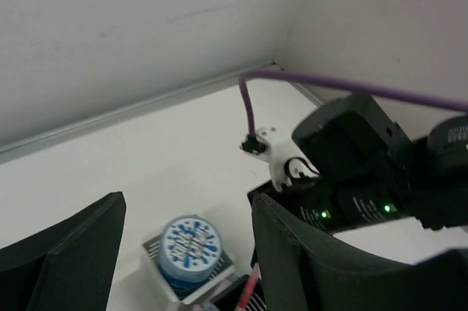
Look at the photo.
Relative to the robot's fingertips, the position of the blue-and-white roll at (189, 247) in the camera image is lower.
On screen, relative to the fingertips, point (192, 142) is higher.
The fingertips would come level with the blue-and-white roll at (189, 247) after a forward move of 6.4 centimeters.
